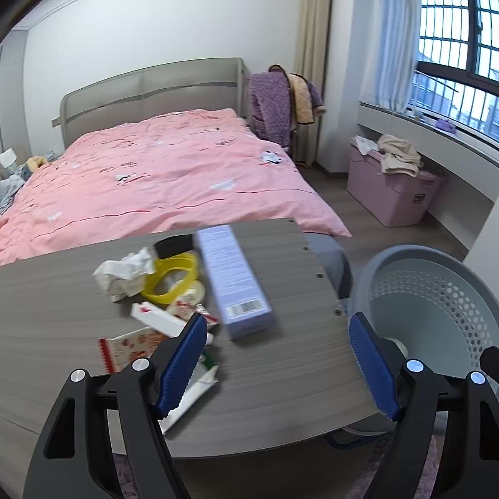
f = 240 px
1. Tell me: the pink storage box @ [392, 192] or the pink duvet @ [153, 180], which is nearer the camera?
Pretty sure it's the pink duvet.
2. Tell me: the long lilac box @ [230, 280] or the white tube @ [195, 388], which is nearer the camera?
Pretty sure it's the white tube.
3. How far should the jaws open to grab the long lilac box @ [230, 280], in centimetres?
That'd be about 4.6 centimetres.
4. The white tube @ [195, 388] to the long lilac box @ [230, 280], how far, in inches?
4.4 inches
